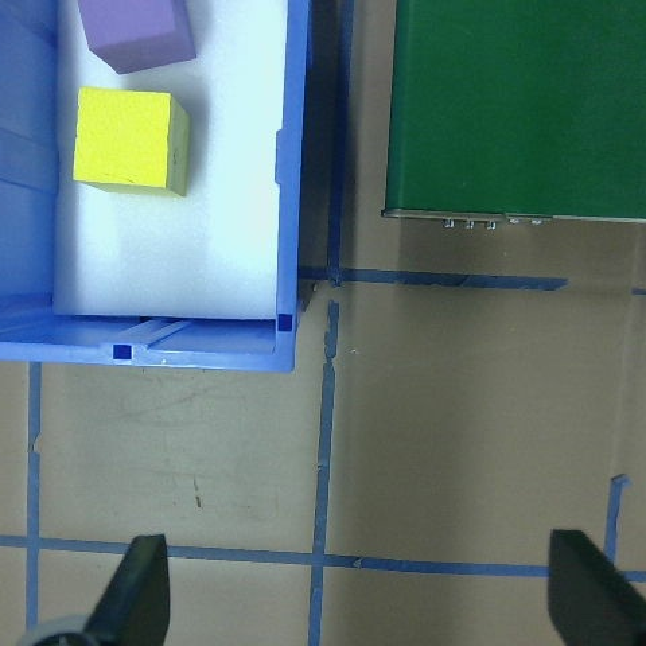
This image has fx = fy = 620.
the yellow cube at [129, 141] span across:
75 millimetres
